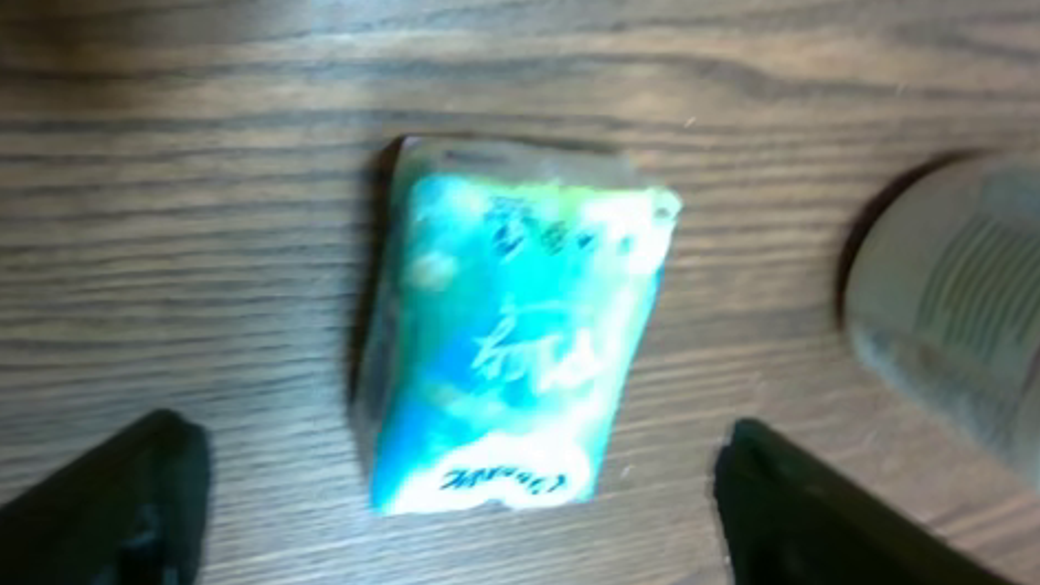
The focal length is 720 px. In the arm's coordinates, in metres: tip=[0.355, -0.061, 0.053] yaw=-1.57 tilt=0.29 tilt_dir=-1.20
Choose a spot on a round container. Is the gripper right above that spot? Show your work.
Round container: pixel (999, 312)
Spot straight below the gripper: (393, 307)
Error right in the image ≈ 0.127 m
Error up in the image ≈ -0.009 m
Image right, in the arm's axes = (cos(yaw), sin(yaw)) = (cos(-1.57), sin(-1.57)) = (0.001, -1.000)
Image up, in the arm's axes = (-sin(yaw), cos(yaw)) = (1.000, 0.001)
Move = error right × image right + error up × image up = 0.127 × (0.001, -1.000) + (-0.009) × (1.000, 0.001) = (-0.009, -0.127) m
New position = tip + move = (0.355, -0.061) + (-0.009, -0.127) = (0.346, -0.188) m
Length of the move = √((-0.009)² + (-0.127)²) = 0.127 m
Lined up (within 0.02 m)? 0.127 ≥ 0.02, so no
